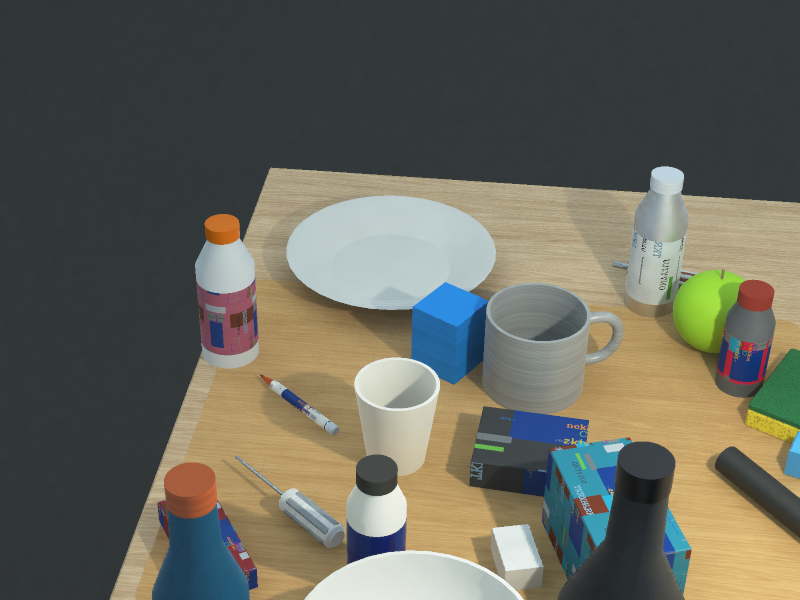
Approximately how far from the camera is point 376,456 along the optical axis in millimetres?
1010

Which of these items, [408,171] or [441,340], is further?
[408,171]

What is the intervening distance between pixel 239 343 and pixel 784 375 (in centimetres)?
48.8

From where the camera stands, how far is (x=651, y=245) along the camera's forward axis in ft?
4.29

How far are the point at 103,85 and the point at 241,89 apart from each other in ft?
1.01

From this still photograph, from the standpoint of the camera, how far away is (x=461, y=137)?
293.2 cm

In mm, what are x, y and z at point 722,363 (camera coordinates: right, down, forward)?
(288, 57, 1249)

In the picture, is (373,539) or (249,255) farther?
(249,255)

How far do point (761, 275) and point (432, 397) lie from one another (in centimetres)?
46.1

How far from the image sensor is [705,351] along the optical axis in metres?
1.30

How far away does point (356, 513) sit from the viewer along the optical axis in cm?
100.5

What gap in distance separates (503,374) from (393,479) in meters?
0.25

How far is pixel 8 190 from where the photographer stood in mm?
2728

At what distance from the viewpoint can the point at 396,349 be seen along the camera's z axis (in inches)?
51.36

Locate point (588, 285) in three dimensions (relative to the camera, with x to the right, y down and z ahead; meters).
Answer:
(0.188, -0.014, 1.397)

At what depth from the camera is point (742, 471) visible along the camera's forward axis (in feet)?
3.74

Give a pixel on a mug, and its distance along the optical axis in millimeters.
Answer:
(540, 363), 1197 millimeters

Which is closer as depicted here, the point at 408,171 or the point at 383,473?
the point at 383,473
